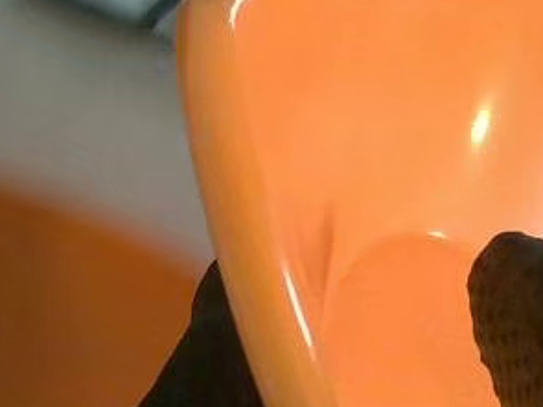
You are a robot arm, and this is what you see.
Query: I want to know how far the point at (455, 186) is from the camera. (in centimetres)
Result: 17.0 cm
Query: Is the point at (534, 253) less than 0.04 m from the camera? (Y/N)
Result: N
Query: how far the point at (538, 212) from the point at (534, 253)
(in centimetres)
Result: 10.1 cm
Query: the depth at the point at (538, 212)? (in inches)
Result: 7.1 in
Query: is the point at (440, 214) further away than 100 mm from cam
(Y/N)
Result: Y
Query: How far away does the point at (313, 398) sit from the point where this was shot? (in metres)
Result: 0.060 m
